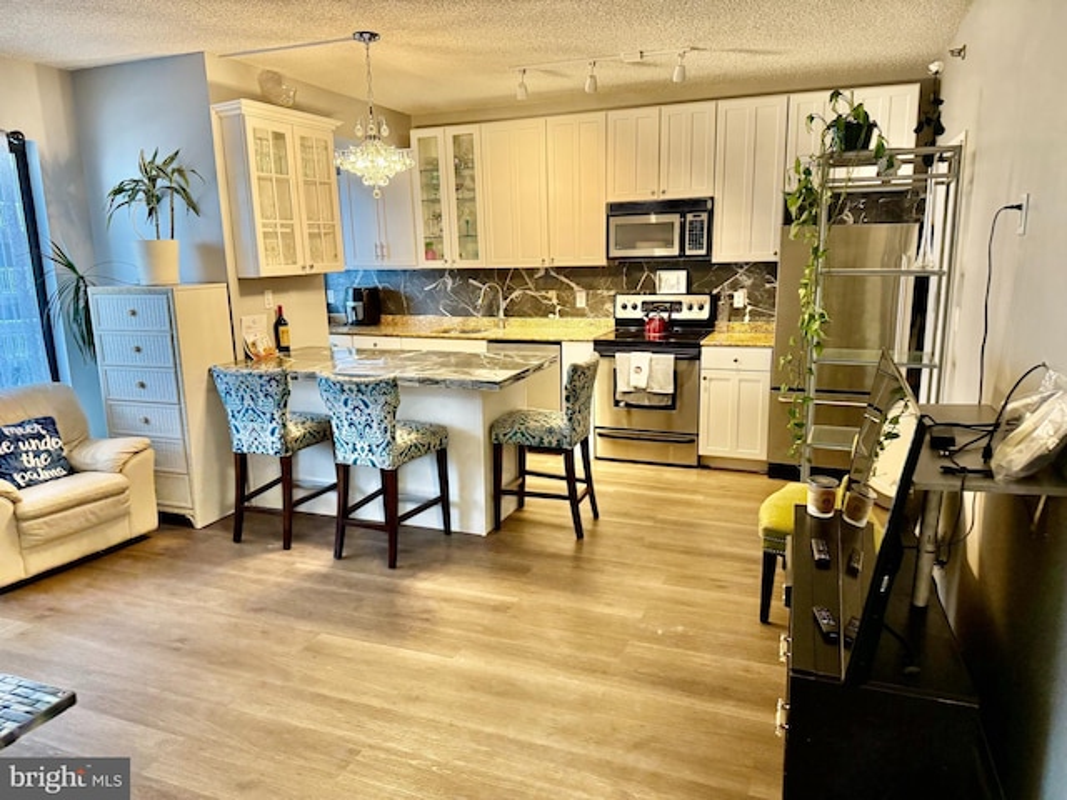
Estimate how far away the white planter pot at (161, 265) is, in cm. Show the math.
Edge pixels: (158, 239), (158, 286)
Actual size ≈ 25.8 cm
Apparent size = 286 − 239 = 47 px
Focal length ≈ 710 px
Depth = focal length × actual size / apparent size = 710 × 25.8 / 47 = 389.7 cm
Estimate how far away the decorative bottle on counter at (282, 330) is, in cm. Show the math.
Edge pixels: (279, 304), (283, 354)
Actual size ≈ 32.1 cm
Apparent size = √((283 − 279)² + (354 − 304)²) = 50 px
Depth = focal length × actual size / apparent size = 710 × 32.1 / 50 = 455.8 cm
